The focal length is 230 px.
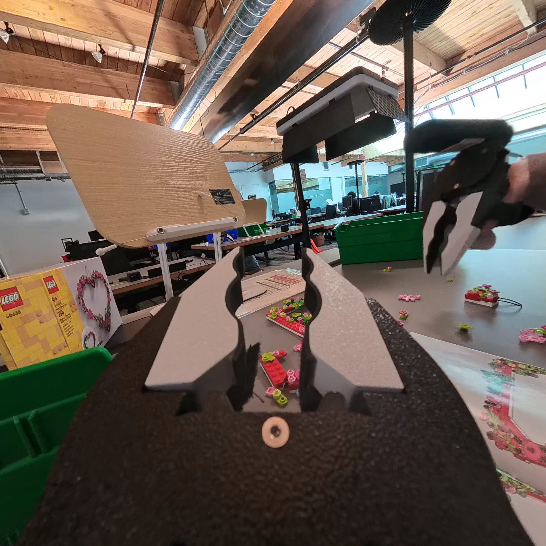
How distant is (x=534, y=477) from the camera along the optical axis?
125 mm

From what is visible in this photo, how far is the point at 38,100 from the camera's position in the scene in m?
3.875

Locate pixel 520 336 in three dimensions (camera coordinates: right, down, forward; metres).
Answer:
(0.256, 0.066, 0.237)

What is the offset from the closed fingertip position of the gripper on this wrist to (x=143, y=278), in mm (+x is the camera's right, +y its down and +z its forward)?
(-896, 51, 1428)

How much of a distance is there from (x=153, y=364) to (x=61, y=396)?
0.392ft

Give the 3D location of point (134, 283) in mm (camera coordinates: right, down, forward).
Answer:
(-871, 69, 1439)

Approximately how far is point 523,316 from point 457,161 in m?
0.209

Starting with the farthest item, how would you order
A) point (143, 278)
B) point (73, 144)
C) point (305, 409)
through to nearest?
point (143, 278) > point (73, 144) > point (305, 409)

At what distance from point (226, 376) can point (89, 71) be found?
512.6cm

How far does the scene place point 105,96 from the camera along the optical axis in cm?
347.4

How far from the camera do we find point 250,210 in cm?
205.8

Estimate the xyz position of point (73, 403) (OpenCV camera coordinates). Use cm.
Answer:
(-11.8, 7.8, 13.6)

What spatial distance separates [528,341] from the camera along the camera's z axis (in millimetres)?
231

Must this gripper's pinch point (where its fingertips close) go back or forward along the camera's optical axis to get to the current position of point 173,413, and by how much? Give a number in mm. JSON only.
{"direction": "back", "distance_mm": 96}

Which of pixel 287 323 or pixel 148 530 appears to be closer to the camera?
pixel 148 530

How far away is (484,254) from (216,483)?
0.707 metres

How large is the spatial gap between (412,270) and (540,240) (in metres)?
0.435

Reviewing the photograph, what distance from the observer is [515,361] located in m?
0.210

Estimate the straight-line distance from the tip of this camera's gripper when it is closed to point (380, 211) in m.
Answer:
4.539

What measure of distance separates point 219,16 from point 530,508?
4245 millimetres

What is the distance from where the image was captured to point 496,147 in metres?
0.257

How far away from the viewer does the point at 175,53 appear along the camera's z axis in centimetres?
289.0

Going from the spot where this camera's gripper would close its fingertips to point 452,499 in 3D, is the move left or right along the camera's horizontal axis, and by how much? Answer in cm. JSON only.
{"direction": "right", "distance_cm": 3.2}

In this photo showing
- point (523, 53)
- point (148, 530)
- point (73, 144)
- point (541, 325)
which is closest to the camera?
point (148, 530)

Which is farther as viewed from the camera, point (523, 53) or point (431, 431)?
point (523, 53)

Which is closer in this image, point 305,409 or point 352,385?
point 352,385

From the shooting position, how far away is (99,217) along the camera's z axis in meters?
0.334
